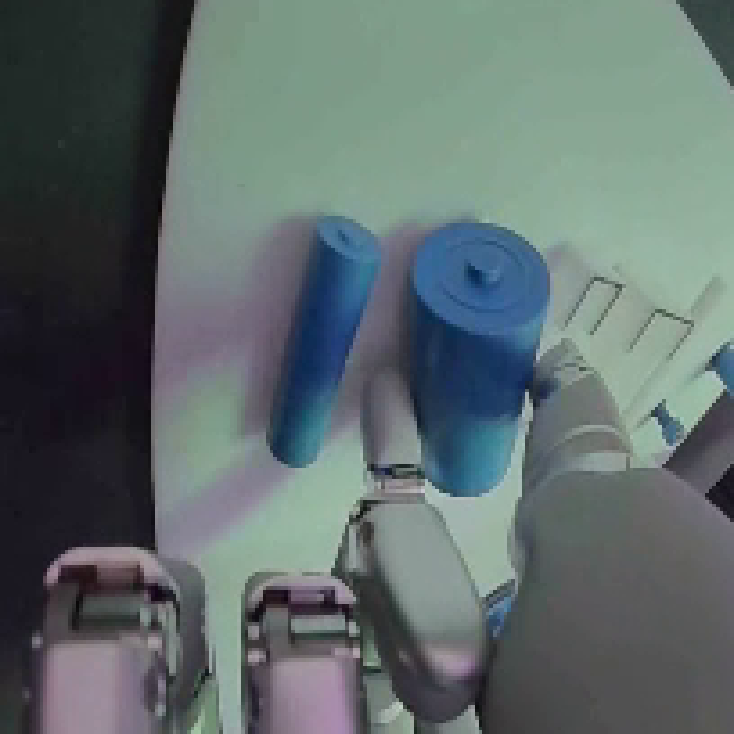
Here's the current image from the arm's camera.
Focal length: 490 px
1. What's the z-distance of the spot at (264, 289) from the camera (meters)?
0.110
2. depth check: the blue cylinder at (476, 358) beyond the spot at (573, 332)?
no
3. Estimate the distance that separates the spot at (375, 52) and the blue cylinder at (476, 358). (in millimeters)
55
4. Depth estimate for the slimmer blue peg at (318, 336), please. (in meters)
0.106
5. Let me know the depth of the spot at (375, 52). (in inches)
3.6
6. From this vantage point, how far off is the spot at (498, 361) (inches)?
4.2
